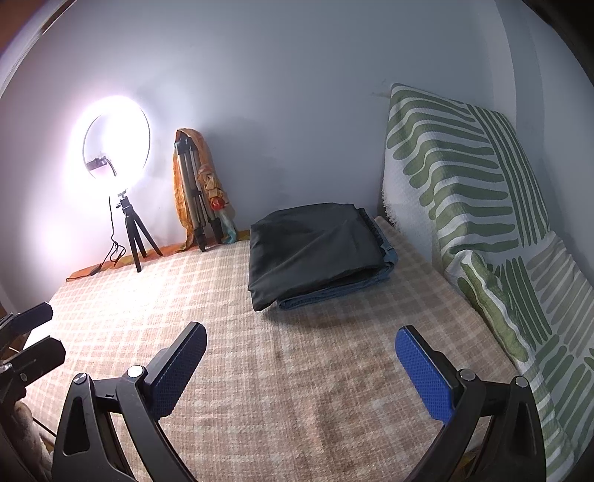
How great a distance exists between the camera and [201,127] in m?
0.484

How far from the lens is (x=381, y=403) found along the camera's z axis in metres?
0.230

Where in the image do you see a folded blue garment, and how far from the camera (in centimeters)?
(342,289), 39.6 centimeters

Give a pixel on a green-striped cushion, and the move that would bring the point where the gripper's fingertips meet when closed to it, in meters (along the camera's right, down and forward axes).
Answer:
(463, 178), offset (0.388, -0.224, 0.287)

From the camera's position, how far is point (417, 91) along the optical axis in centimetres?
46.1

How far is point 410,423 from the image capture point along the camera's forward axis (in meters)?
0.197

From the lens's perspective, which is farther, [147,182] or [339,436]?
[147,182]

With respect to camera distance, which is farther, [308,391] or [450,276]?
[450,276]

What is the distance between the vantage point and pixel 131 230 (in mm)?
502

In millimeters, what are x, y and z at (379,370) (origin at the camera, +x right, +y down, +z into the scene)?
(109, 154, 270)

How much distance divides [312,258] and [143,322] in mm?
359

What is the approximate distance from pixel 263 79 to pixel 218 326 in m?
0.574

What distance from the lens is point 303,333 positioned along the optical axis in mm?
343

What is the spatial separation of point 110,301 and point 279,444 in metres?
0.522

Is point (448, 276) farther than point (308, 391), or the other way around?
point (448, 276)

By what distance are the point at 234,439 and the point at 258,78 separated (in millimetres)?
711

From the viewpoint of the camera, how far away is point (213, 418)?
228 millimetres

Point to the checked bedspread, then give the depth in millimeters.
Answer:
(281, 370), 290 millimeters

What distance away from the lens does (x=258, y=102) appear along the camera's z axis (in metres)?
0.479

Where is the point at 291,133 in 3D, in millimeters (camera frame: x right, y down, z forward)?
(-21, -325, 541)

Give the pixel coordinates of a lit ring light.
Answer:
(117, 136)
